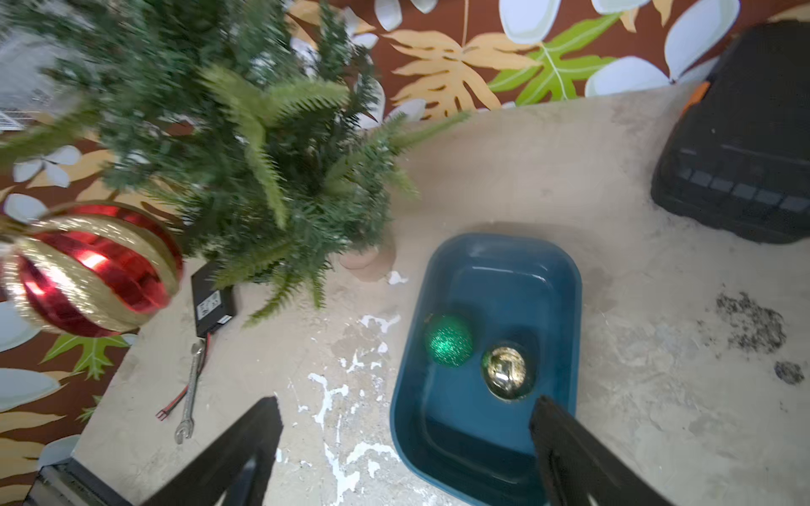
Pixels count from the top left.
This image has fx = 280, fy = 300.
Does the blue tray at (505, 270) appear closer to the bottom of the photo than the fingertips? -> No.
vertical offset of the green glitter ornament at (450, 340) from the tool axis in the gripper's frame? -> 13.4 centimeters down.
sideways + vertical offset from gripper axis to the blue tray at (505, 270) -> 13.3 centimeters right / 10.2 centimeters down.
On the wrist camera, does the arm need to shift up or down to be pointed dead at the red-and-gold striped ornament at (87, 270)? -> Up.
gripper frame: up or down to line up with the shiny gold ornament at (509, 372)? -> Down.
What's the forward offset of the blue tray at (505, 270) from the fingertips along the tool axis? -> About 26.6 centimeters.
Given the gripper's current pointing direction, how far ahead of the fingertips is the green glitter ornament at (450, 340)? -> About 17.8 centimeters.
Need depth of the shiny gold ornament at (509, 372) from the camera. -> About 28.7 centimeters.
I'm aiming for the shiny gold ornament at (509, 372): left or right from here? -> Right.
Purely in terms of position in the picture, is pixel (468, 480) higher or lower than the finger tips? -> Lower.
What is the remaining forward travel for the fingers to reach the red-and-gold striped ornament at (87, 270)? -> About 6.1 centimeters.
